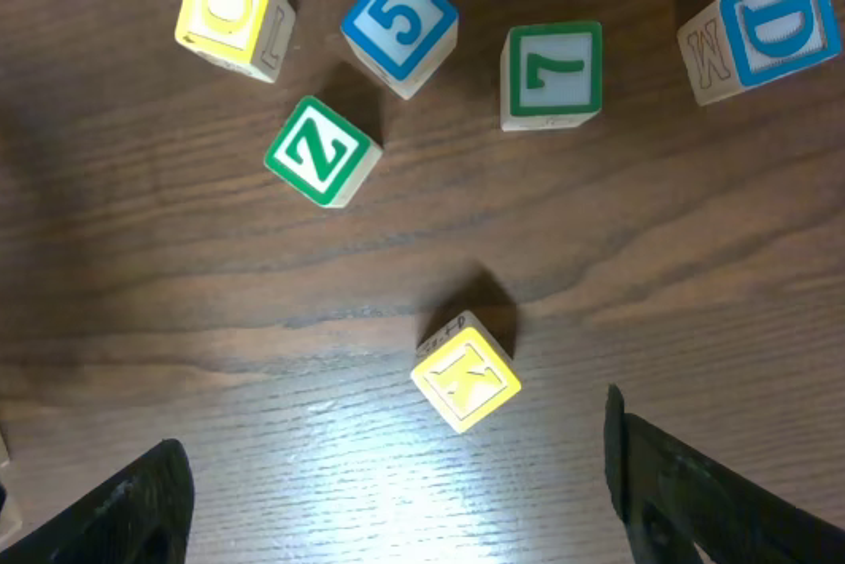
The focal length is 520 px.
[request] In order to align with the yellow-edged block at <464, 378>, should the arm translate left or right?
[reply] Right, judging by the image.
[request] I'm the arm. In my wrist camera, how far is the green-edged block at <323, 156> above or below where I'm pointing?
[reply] 0.04 m up in the wrist view.
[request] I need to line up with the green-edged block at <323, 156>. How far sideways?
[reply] That's 0.02 m left.
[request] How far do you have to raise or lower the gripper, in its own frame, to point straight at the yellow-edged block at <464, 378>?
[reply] The gripper should go 0.04 m down.
